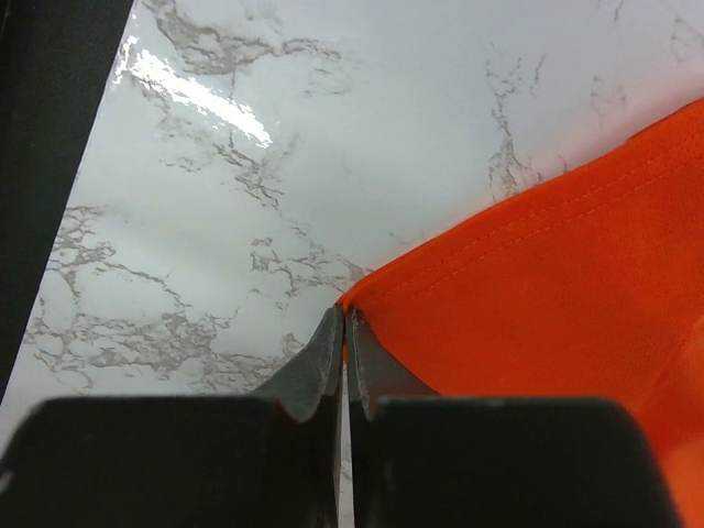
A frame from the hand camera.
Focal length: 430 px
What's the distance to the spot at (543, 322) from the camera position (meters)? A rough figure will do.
~0.16 m
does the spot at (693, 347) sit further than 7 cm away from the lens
yes
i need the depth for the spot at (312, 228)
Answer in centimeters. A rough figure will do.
~14 cm
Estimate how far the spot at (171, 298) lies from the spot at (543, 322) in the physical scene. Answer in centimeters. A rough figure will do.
~13 cm
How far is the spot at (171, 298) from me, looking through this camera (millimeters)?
~146 mm
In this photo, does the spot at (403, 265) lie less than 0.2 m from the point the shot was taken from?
yes
